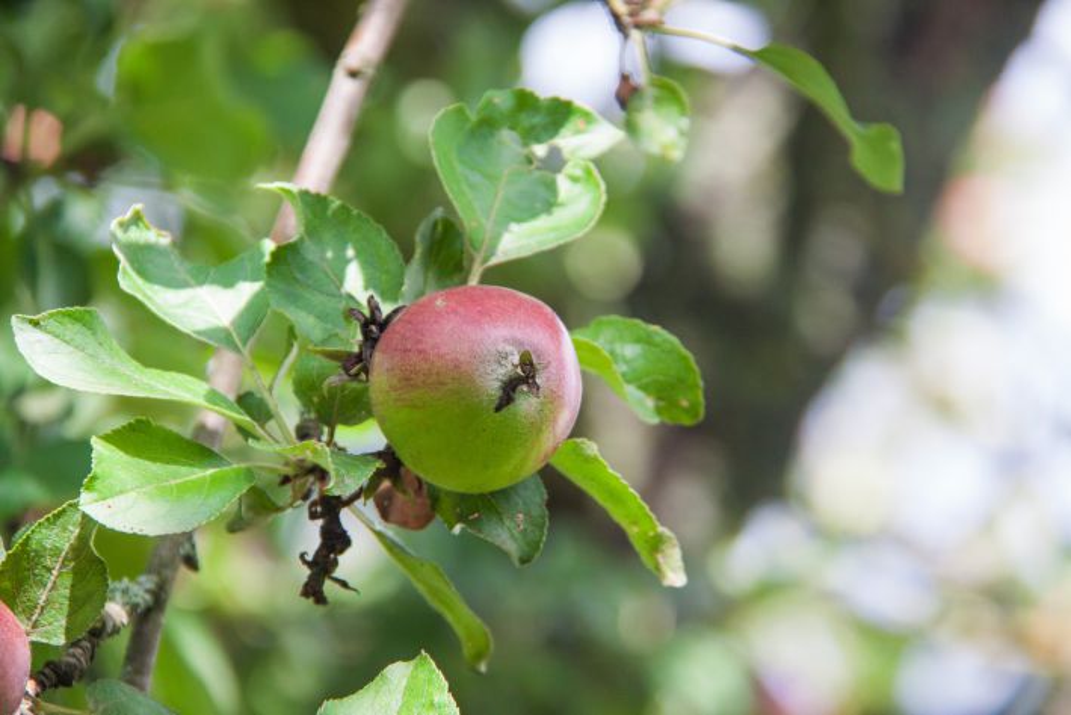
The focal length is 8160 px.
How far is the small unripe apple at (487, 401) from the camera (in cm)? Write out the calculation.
Opposite edges: (368, 388), (582, 388)
Physical span ~ 4.3 cm
Span in pixels = 582 - 368 = 214 px
Depth = focal length * physical span / span in pixels = 8160 * 4.3 / 214 = 164.0 cm
